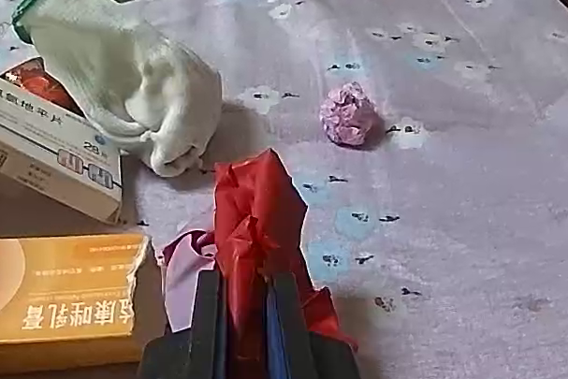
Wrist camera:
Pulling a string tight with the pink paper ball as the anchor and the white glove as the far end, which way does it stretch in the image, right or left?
left

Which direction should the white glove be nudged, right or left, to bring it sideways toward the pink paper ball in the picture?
right

